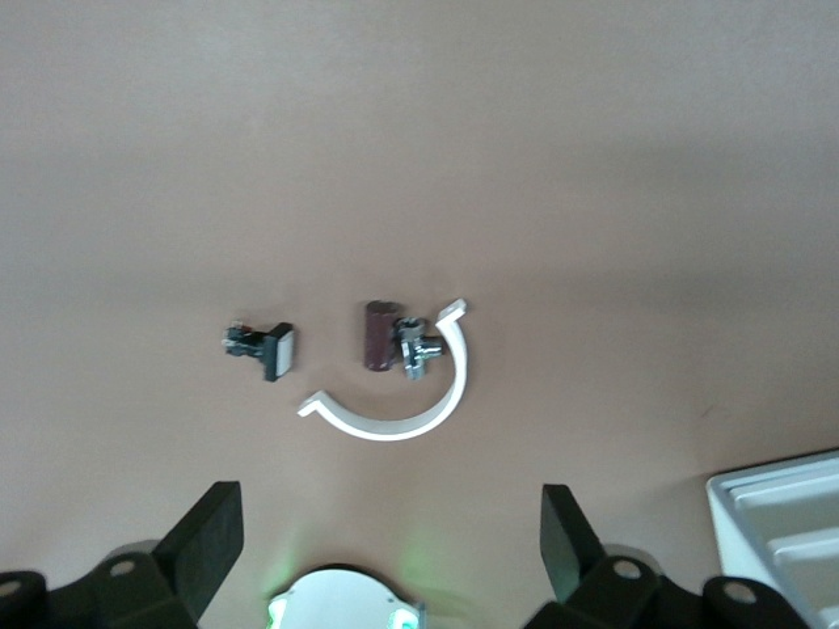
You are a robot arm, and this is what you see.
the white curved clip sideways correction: 72 mm to the left
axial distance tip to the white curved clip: 343 mm
